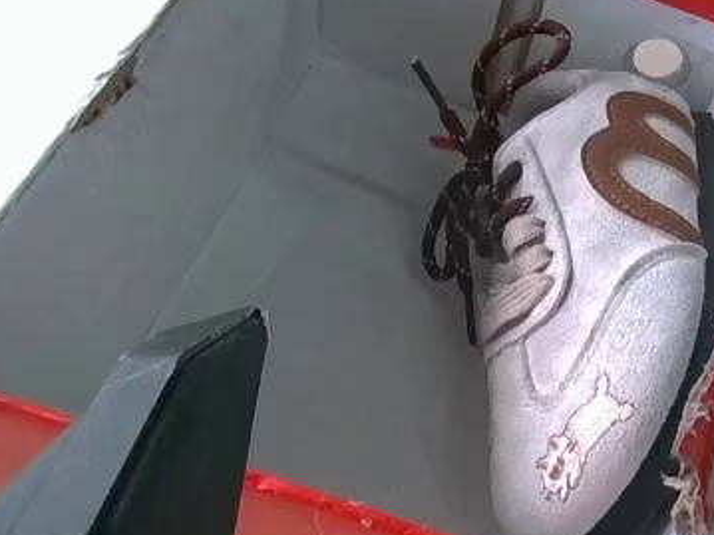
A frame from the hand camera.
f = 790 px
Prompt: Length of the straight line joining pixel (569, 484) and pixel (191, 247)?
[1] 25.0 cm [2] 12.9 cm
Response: [2] 12.9 cm

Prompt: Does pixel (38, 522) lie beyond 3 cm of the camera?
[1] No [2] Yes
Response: [2] Yes

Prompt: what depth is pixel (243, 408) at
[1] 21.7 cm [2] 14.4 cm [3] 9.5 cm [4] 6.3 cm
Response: [3] 9.5 cm

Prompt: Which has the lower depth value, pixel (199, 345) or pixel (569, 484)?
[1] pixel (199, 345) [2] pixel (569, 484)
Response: [1] pixel (199, 345)

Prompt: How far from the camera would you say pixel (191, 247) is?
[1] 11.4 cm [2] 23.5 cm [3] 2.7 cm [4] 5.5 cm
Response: [2] 23.5 cm

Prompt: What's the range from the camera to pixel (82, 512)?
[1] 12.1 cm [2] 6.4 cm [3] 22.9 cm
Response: [2] 6.4 cm

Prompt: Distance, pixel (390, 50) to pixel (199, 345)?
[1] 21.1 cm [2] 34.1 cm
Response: [1] 21.1 cm

